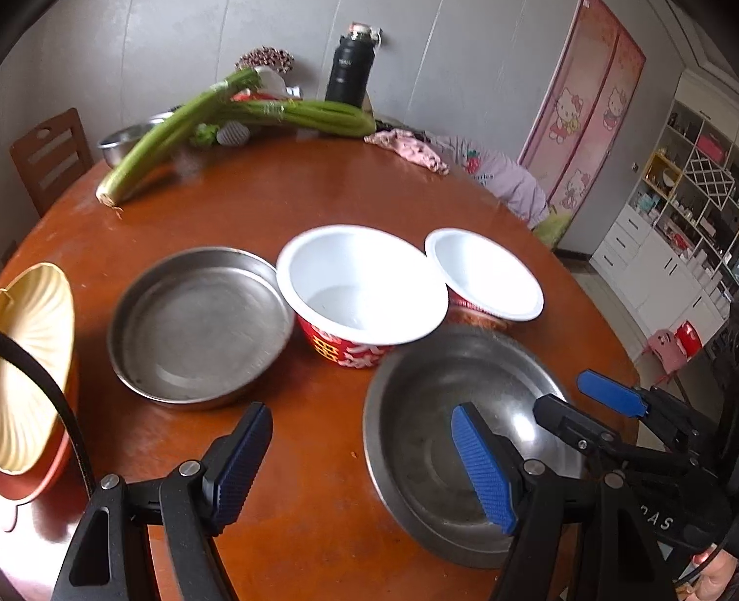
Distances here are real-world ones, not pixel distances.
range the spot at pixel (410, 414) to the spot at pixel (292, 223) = 9.4 inches
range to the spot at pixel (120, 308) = 6.4 inches
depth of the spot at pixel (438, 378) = 6.8 inches
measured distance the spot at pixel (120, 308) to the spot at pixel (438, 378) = 8.9 inches
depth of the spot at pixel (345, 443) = 6.3 inches
